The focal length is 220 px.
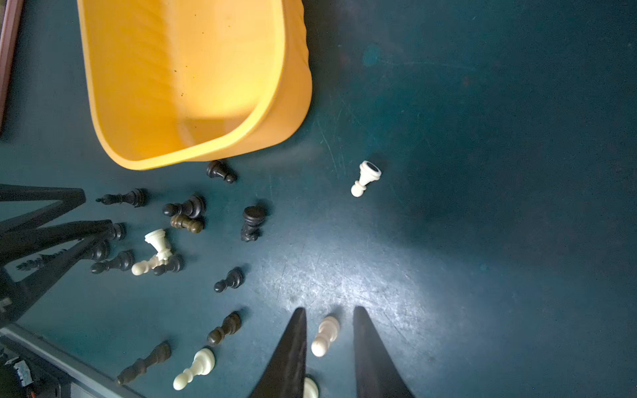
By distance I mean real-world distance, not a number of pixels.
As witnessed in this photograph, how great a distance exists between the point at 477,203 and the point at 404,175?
0.159 feet

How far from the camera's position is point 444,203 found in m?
0.151

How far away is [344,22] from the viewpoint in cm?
17.0

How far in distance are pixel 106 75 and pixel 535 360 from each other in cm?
35.0

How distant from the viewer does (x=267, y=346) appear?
0.205 meters

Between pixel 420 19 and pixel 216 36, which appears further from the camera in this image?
pixel 216 36

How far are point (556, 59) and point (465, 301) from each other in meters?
0.149

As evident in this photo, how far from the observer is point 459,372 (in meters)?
0.151

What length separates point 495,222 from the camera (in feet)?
0.464

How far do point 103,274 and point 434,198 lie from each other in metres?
0.386

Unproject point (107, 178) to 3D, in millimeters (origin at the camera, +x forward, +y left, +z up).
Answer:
(278, 259, 23)

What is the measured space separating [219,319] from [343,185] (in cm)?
17.5

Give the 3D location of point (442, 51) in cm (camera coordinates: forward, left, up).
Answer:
(14.8, -8.4, 9.3)

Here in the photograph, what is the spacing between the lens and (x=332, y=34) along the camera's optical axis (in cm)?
17.4

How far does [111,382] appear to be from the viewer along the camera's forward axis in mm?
289

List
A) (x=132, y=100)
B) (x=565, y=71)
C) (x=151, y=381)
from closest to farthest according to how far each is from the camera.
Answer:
(x=565, y=71) < (x=132, y=100) < (x=151, y=381)

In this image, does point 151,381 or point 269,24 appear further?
point 151,381

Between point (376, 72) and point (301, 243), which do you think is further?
point (301, 243)

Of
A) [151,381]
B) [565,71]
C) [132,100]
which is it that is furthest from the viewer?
[151,381]

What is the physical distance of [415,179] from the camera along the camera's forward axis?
0.514 ft

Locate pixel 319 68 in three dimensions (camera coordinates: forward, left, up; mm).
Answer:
(179, -1, 98)

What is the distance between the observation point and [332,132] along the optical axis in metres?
0.177

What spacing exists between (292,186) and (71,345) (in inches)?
15.53
